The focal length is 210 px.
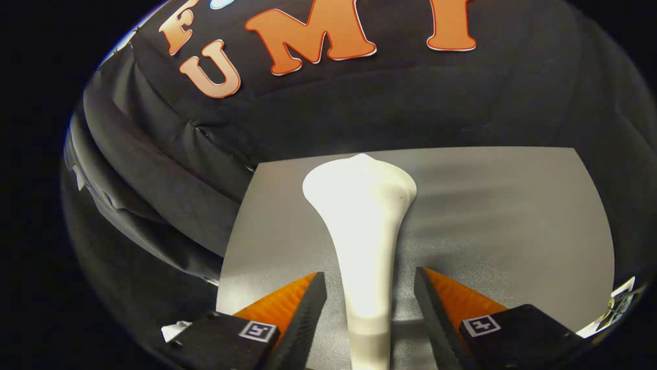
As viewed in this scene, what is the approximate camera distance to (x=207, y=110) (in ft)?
3.136

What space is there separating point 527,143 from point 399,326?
1088 millimetres

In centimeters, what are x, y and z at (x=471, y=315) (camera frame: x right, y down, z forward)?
(6.1, 6.9, 6.1)

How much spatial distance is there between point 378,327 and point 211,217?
27.0 cm

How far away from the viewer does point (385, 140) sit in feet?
2.950

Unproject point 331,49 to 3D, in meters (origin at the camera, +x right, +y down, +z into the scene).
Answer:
(-0.017, -0.518, 0.573)

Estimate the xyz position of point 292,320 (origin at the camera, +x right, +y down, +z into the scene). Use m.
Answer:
(-0.020, 0.071, 0.078)

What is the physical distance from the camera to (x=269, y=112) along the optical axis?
0.883m

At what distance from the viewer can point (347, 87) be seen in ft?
2.314

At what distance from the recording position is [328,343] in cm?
17.2

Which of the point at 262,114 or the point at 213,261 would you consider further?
the point at 262,114

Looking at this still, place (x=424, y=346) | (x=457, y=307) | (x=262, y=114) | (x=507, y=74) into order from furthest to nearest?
(x=262, y=114) > (x=507, y=74) > (x=424, y=346) > (x=457, y=307)

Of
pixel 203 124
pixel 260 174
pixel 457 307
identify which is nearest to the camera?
pixel 457 307

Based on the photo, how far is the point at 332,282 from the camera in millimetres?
217

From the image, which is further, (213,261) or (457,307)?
(213,261)

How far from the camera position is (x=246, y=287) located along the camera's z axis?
0.243 metres

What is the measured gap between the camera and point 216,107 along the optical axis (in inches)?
35.92

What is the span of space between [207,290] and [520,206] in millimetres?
1577

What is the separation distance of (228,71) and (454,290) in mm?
1000

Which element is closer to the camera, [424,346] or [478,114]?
[424,346]

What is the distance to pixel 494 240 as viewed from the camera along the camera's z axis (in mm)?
181

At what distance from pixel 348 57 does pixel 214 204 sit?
644 millimetres

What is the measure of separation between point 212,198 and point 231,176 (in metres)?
1.164
